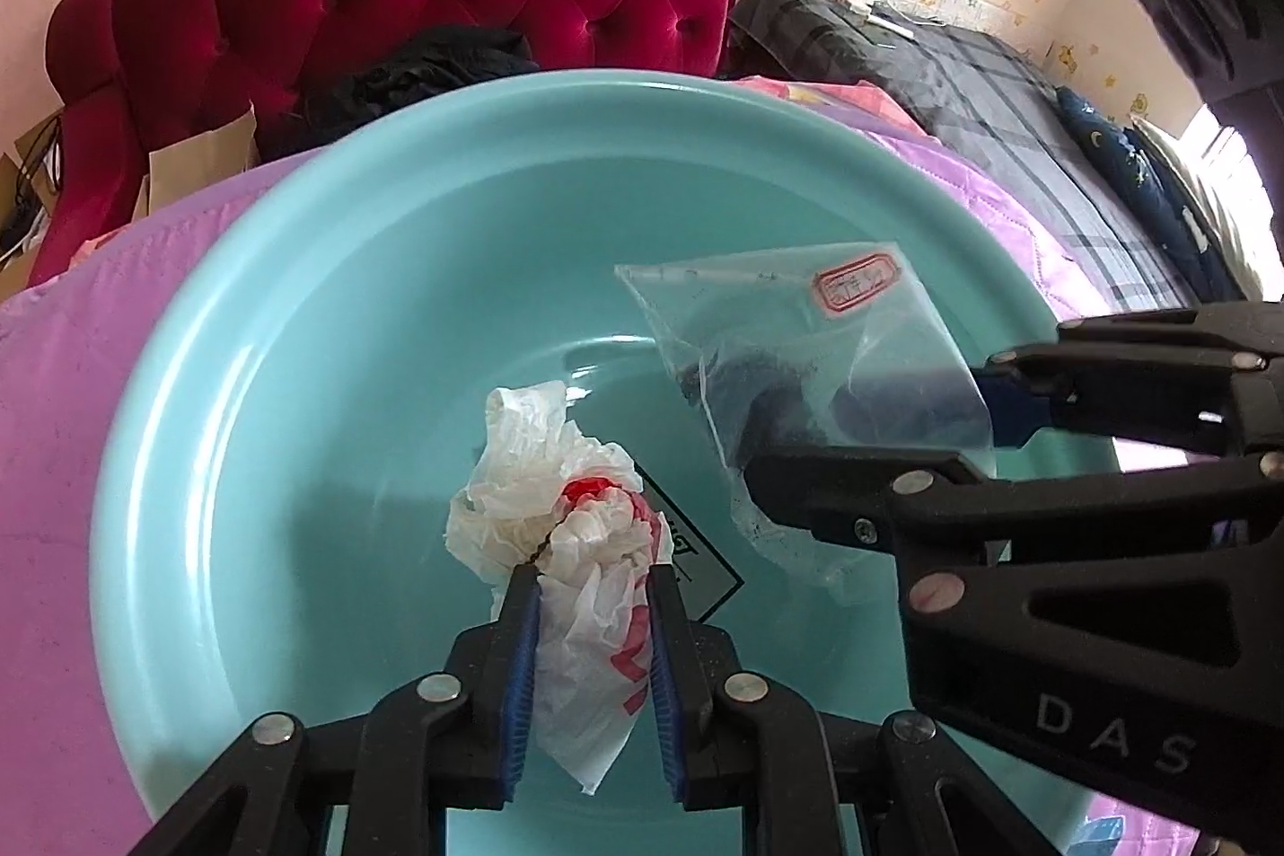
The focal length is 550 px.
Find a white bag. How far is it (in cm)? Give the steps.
Position in the image: (552, 498)
Endpoints: (491, 394), (638, 711)
Apparent size = √((638 - 491)² + (711 - 394)²) = 349 px
Real size ≈ 7.9 cm
Distance from the camera = focal length × real size / apparent size = 550 × 7.9 / 349 = 12.4 cm
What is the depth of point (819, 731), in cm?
6.4
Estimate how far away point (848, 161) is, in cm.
15.2
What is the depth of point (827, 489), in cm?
9.7
